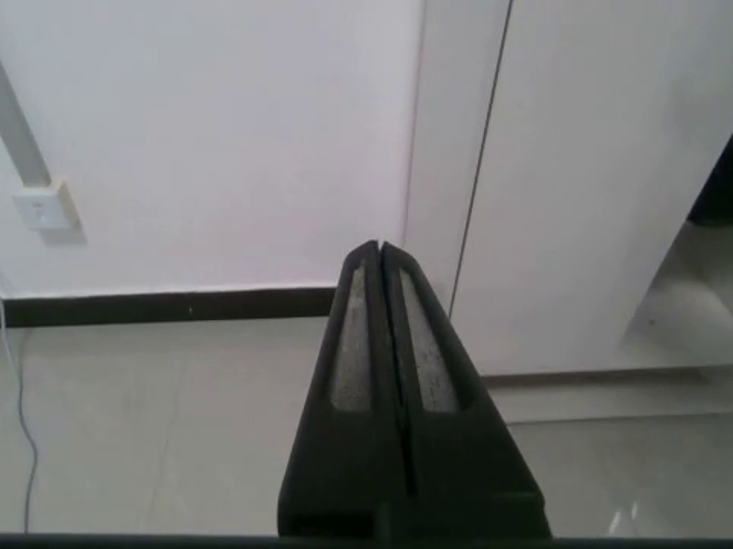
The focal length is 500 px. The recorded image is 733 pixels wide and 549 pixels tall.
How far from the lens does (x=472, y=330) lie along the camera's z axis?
0.622 m

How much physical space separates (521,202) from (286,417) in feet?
1.594

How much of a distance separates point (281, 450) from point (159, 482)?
0.584ft

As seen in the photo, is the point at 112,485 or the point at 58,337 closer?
the point at 112,485

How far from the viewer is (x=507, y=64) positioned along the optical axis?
41.4 centimetres

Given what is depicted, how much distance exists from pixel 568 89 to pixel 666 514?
0.623 m

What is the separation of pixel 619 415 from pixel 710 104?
526 mm

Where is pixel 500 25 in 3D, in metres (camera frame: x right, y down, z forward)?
(0.103, -0.193, 0.393)

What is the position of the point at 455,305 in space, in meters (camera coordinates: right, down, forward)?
(0.102, 0.037, 0.587)

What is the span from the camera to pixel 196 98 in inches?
25.86

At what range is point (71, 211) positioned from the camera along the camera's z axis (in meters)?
0.721

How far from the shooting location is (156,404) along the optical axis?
2.526 feet

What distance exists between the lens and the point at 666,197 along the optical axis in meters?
0.528

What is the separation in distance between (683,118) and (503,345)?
0.317m

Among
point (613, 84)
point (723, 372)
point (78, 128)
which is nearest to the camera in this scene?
point (613, 84)

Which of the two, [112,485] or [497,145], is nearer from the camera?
[497,145]

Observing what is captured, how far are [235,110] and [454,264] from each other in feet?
1.207

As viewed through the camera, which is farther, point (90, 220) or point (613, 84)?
point (90, 220)

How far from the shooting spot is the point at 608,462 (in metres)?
0.763

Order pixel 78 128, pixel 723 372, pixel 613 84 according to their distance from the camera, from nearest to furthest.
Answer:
pixel 613 84 → pixel 78 128 → pixel 723 372

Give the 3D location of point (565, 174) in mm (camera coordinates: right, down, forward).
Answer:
(191, -96, 493)

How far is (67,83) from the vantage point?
623 mm

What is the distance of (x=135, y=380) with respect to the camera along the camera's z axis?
79.7 centimetres
